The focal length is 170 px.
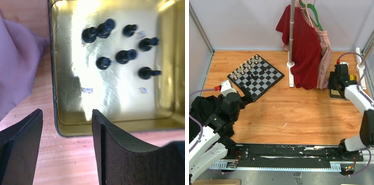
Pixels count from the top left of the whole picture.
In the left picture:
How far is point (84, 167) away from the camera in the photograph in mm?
251

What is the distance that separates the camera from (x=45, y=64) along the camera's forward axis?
22.5cm

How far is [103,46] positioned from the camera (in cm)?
23.3

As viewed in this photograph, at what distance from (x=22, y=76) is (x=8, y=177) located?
4.76 inches

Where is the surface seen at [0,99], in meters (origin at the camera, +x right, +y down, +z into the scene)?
(-0.094, 0.007, 0.162)

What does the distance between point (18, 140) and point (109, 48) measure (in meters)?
0.187

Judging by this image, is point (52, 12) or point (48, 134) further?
point (48, 134)

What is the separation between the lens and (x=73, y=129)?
21.6cm

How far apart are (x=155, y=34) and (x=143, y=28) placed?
0.063 feet

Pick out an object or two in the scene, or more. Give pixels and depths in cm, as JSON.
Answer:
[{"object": "yellow translucent tray", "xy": [180, 96], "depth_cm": 24.1}]

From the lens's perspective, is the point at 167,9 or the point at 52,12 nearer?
the point at 52,12

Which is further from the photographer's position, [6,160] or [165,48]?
[165,48]

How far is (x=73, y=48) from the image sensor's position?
227 mm

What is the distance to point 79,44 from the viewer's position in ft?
0.747

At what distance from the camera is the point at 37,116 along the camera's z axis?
4.65 inches

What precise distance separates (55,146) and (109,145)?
0.596ft

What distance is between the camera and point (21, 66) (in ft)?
0.575

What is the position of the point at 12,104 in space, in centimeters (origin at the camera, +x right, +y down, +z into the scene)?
(-8.1, 1.2, 16.4)
